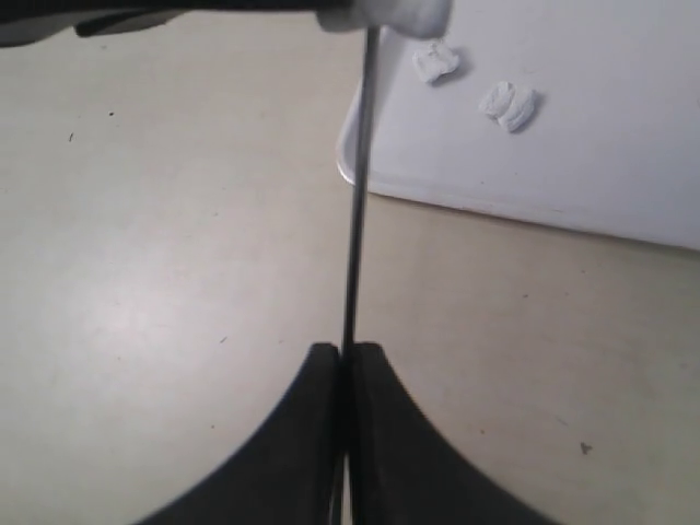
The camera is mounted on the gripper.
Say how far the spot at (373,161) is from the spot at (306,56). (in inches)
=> Estimated: 4.5 inches.
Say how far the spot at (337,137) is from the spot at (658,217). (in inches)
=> Estimated: 7.6 inches.
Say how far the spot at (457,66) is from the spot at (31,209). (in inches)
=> Estimated: 13.9 inches.
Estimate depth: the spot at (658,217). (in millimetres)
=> Roughly 268 millimetres from the viewpoint.
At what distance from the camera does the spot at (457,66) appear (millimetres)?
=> The spot at (457,66) sits about 343 millimetres away.
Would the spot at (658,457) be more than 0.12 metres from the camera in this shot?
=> yes
